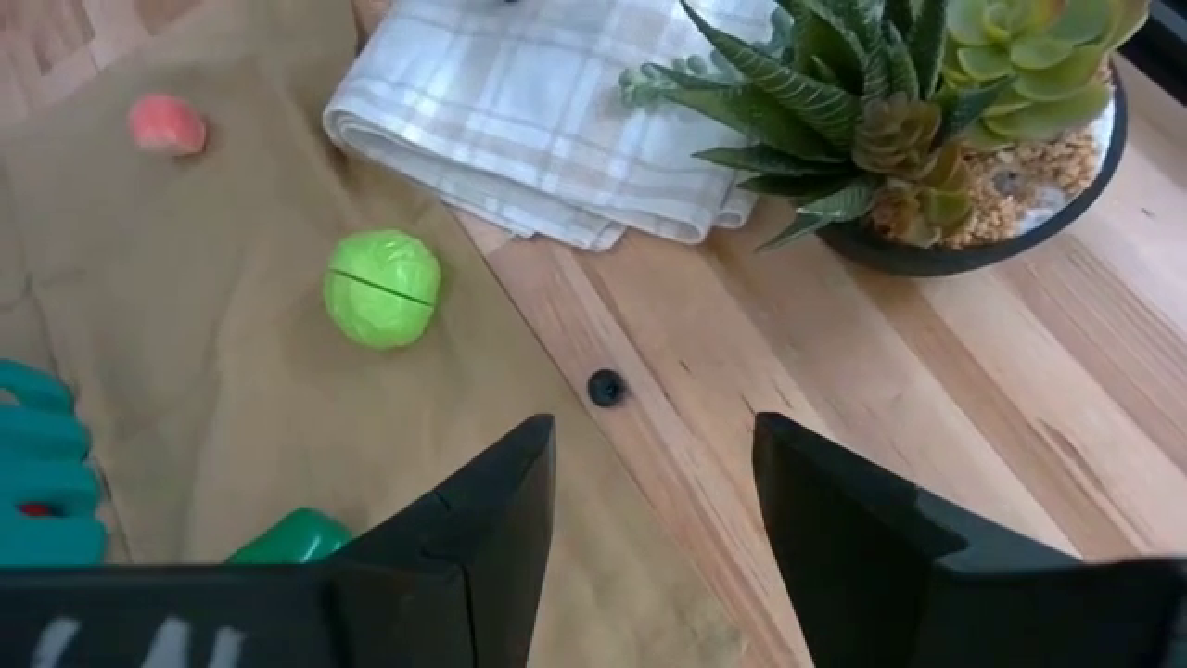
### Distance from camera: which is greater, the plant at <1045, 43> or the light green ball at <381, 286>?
light green ball

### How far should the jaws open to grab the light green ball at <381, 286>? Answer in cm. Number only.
4.5

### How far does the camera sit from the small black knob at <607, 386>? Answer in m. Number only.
0.251

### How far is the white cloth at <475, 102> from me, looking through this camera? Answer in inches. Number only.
11.0

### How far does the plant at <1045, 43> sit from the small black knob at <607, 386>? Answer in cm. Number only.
18.1

